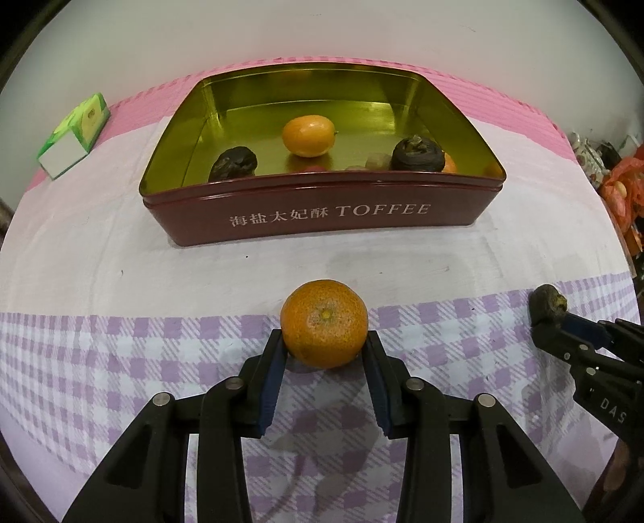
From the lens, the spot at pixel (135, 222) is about 15.4 centimeters away.
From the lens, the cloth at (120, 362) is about 11.1 centimeters away.
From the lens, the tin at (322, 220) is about 14.4 centimeters away.
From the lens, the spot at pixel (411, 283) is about 14.5 centimeters away.
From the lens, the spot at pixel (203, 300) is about 13.3 centimeters away.
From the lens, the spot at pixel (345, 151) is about 19.1 centimeters away.
